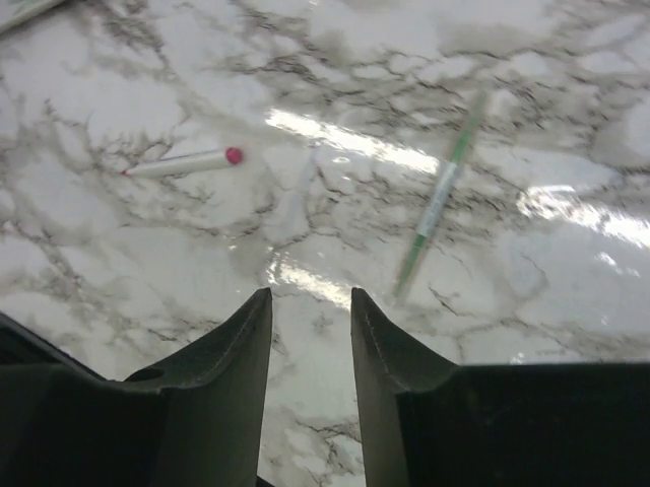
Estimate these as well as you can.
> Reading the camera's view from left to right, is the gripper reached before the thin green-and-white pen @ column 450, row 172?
yes
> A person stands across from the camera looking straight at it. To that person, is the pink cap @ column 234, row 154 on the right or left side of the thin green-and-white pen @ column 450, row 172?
right
